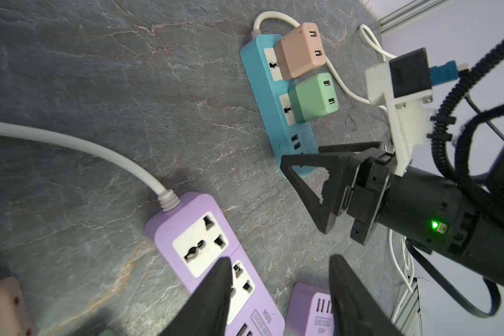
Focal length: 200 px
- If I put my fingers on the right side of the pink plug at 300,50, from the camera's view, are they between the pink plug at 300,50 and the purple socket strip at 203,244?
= no
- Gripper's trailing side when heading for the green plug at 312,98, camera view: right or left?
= left
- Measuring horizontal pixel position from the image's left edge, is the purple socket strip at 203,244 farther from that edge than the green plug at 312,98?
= no
